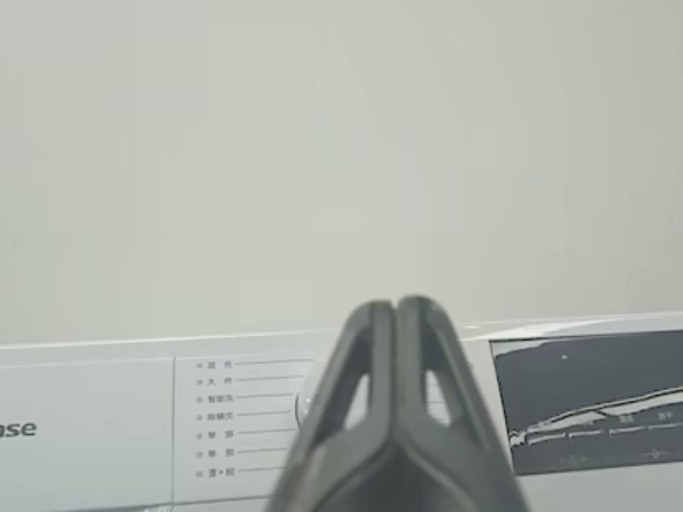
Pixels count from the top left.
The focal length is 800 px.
> how far away is the spot at pixel x=618, y=346 from the camera in this shot
Give it in metres.
about 0.517 metres
> Find the depth of the spot at pixel x=660, y=478. Give it in metres.
about 0.472 metres
> Checking: how far is the spot at pixel x=243, y=441 from my camera right now, in metres?
about 0.466 metres
> How far is the spot at pixel x=564, y=426 from me, looking through this camera, in metres?
about 0.487 metres
> what is distance of the spot at pixel x=69, y=507 to the camera
Give it in metres.
about 0.438 metres
> Find the depth of the spot at pixel x=246, y=357. Give it in metres.
about 0.488 metres
> Need depth of the spot at pixel x=610, y=406 from the camera. Give it in metres.
about 0.494 metres
> Please estimate how far the spot at pixel x=246, y=357 lies from the spot at pixel x=564, y=426. Give it in metres.
about 0.202 metres
